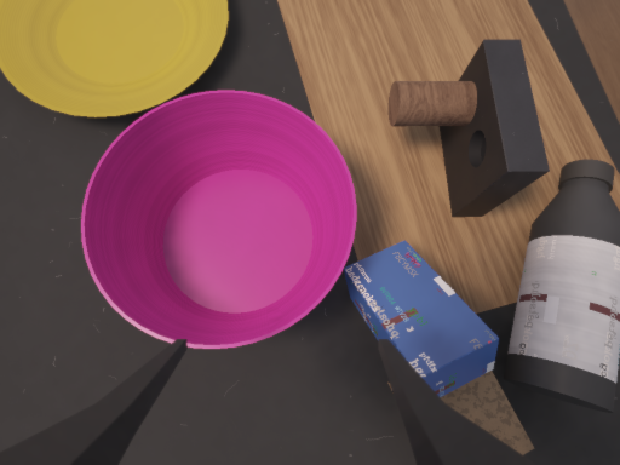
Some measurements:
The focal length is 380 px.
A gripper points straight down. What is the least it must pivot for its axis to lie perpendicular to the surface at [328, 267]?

73 deg

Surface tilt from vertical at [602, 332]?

83 deg

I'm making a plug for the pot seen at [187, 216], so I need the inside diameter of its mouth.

14.3 cm

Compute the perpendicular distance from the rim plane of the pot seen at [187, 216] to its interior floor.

6.3 cm

